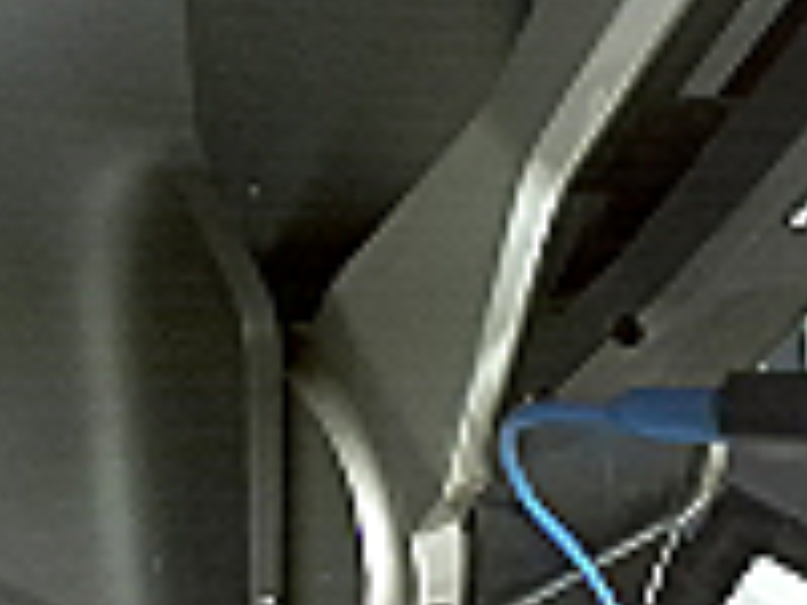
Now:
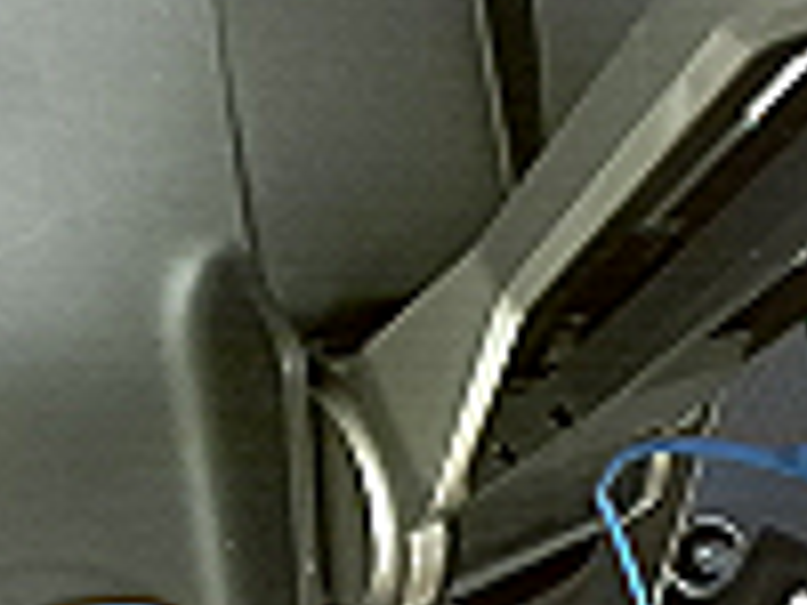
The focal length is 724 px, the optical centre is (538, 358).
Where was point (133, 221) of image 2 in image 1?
[24, 104]
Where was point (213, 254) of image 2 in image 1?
[146, 164]
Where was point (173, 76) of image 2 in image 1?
out of view
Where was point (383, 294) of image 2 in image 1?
[372, 230]
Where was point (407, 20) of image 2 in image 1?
out of view
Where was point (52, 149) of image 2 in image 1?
out of view
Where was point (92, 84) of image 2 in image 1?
out of view
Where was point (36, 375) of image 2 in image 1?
out of view
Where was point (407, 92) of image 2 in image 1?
out of view
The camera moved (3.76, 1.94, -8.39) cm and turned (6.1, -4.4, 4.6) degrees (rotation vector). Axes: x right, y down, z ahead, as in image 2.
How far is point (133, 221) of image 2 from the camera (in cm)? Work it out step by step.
Same point in image 1: (24, 104)
Lens distortion: small
Corrected for the turn = (24, 104) rotated by (-6.1, 4.4, -4.6) degrees = (102, 234)
Parallax in x = 102 - 133 = -31 px
Pixels from centre = 102 - 538 = -436 px
Depth = (focal length * move right - pixels from centre * move ahead) / parallax = (724 * 3.76 - (-436) * (-8.39)) / (-31) = (2722.24 - 3658.04) / (-31) = -935.8 / (-31) = 30.2 cm
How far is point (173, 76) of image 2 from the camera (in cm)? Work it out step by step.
Same point in image 1: out of view, so can't triangulate
Estimated depth ~ 31.1 cm
